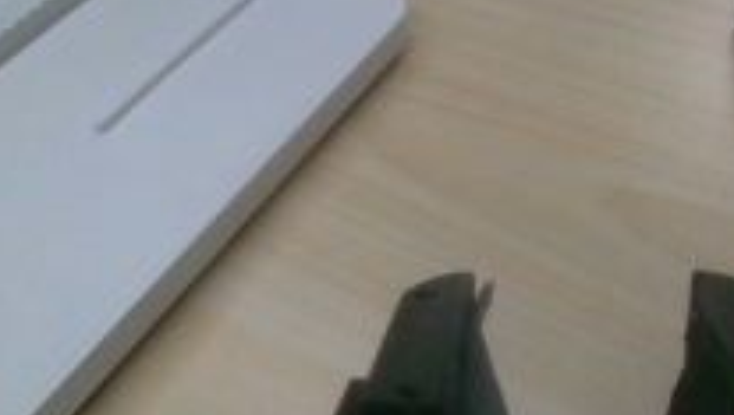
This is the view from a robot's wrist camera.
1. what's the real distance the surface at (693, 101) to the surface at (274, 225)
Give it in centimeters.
10.6 centimeters
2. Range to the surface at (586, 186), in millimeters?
174 millimeters
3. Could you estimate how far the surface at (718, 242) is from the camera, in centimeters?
15.6 centimeters
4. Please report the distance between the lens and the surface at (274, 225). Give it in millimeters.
183 millimeters
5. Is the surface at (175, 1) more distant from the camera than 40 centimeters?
No
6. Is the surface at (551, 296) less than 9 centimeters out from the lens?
No
